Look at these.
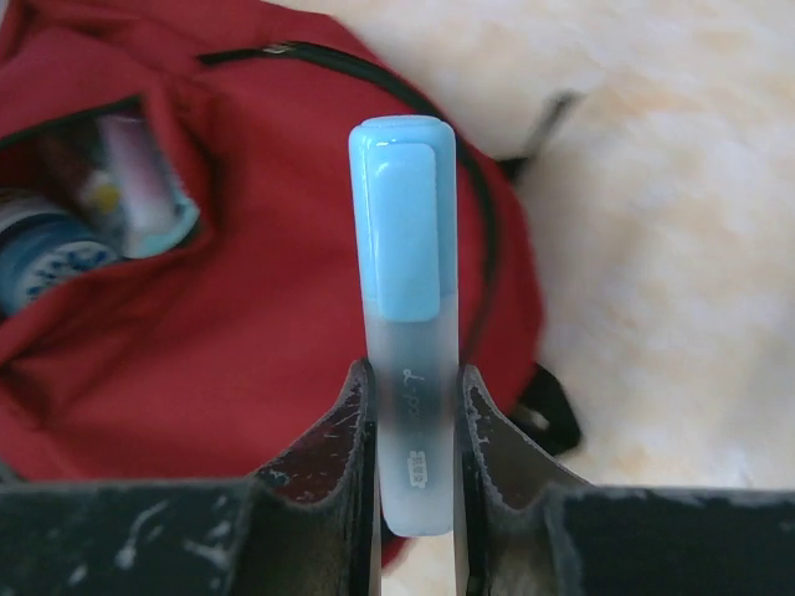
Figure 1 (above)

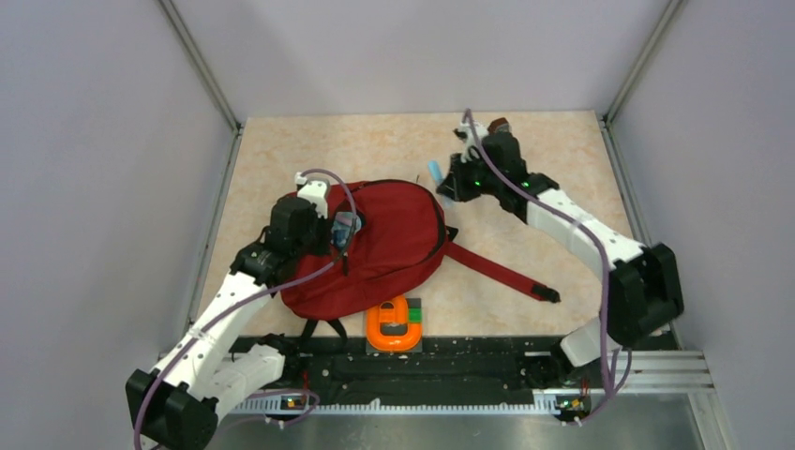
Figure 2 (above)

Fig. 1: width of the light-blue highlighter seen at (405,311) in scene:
2 centimetres
